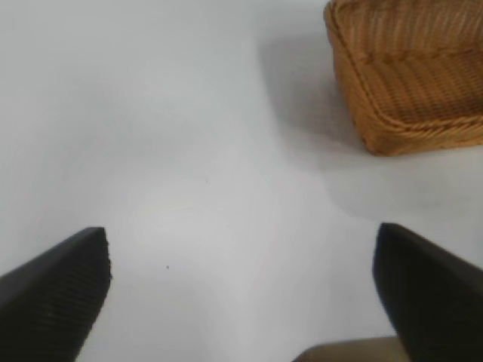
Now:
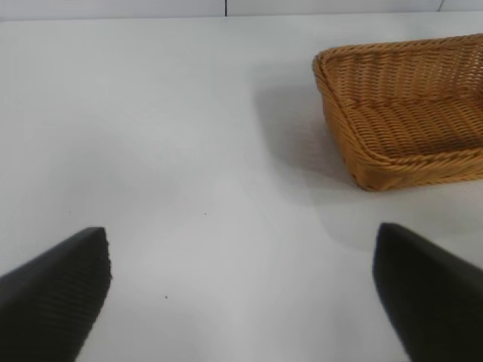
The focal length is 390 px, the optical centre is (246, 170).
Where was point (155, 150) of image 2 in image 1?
[152, 110]
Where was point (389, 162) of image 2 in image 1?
[404, 128]
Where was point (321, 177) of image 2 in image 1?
[329, 140]
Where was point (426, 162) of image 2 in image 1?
[444, 128]
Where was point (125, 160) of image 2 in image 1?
[121, 121]
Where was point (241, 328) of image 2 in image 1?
[243, 298]
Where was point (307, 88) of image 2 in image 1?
[316, 40]
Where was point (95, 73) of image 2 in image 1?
[85, 22]
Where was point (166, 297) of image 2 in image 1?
[167, 267]
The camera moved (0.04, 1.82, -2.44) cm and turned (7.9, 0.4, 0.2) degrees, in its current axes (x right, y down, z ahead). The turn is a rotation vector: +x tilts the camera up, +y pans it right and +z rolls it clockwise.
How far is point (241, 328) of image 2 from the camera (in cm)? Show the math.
In image 1: (243, 298)
Lens distortion: small
Corrected for the turn = (243, 298) rotated by (-7.9, -0.4, -0.2) degrees = (241, 361)
Shift in y = 361 − 328 = 33 px
Pixels from centre = 361 − 170 = 191 px
Depth = (focal length × move down − pixels from centre × move ahead) / shift = (390 × 1.82 − 191 × (-2.44)) / 33 = (709.8 − (-466.04)) / 33 = 1175.84 / 33 = 35.6 cm
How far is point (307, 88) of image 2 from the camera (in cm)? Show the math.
In image 1: (316, 40)
Lens distortion: small
Corrected for the turn = (316, 40) rotated by (-7.9, -0.4, -0.2) degrees = (310, 97)
Shift in y = 97 − 88 = 9 px, too small to triangulate
Depth ≈ 56.7 cm
